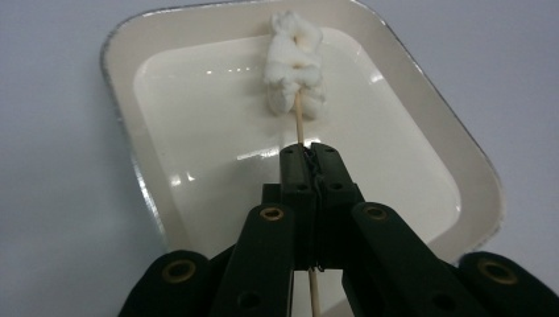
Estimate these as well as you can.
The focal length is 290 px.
What's the depth to the skewer at (301, 126), in cm?
Around 12.6 cm.
Estimate the distance from the camera to the white tray at (198, 172). (in cm)
Around 11.9 cm.
How much distance separates the camera from the surface at (543, 111), in cm?
Around 20.4 cm.
delta depth the surface at (501, 209) vs the surface at (306, 254), in cm?
Around 5.3 cm.
distance from camera to the surface at (256, 60), in cm?
Around 15.3 cm.
